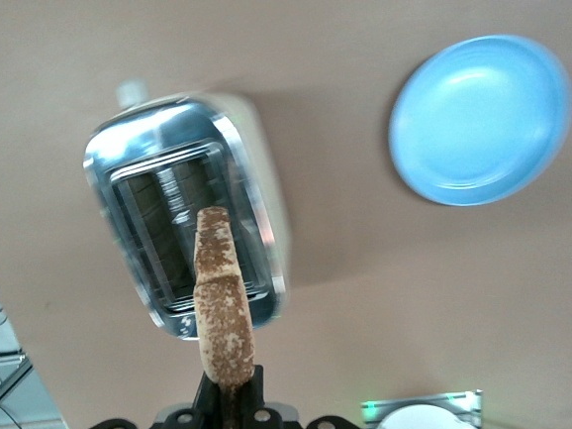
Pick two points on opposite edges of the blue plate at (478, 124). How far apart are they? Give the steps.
Real size ≈ 19.7 cm
Opposite edges: (478, 38), (478, 203)
Apparent size = 203 - 38 = 165 px
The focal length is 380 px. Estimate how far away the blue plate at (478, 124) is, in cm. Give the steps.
Distance from the camera = focal length * real size / apparent size = 380 * 19.7 / 165 = 45.4 cm
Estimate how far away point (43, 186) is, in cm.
56.6
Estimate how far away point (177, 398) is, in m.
0.704
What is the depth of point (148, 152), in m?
0.345
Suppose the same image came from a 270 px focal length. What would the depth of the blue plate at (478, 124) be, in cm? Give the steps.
Distance from the camera = focal length * real size / apparent size = 270 * 19.7 / 165 = 32.2 cm
